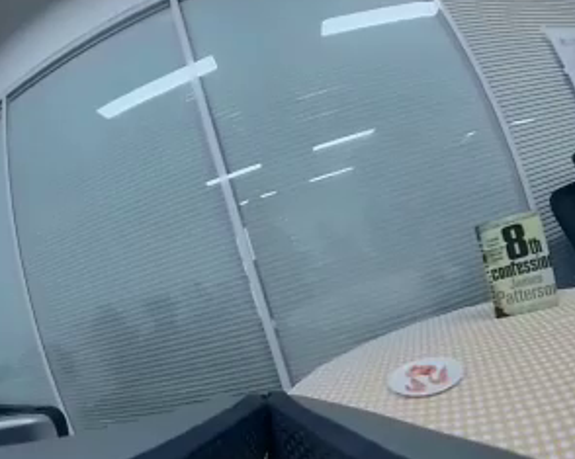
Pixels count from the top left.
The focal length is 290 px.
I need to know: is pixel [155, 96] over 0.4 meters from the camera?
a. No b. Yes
b.
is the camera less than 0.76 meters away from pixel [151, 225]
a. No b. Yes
a.
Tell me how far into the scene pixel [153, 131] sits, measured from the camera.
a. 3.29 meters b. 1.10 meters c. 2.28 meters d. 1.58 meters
b.
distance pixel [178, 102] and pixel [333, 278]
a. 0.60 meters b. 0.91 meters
b.
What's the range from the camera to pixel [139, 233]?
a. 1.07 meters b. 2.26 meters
a.
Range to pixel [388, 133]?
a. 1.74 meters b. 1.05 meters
b.
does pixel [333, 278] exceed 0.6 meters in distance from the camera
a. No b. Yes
b.
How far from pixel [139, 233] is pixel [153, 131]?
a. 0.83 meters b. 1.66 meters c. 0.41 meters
c.
